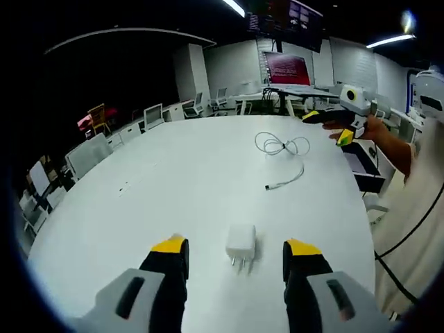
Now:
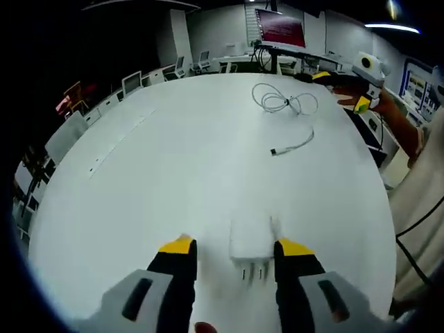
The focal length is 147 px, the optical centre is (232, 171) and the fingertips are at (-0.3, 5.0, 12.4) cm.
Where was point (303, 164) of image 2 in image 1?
[290, 195]
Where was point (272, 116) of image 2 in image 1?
[271, 158]
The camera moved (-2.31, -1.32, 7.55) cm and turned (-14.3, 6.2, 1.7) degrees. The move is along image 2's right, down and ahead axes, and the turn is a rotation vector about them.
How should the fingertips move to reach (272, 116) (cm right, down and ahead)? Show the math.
Same point in image 1: (271, 158)
Lens distortion: too large to triangulate
Depth ≈ 28.6 cm
Right of the camera ≈ 8.3 cm
Down from the camera ≈ -11.5 cm
From the fingertips = (right, down, depth) − fingertips = (8.3, -11.5, 28.6) − (-0.3, 5.0, 12.4) = (8.6, -16.5, 16.2) cm
Is that point where the fingertips would close? no
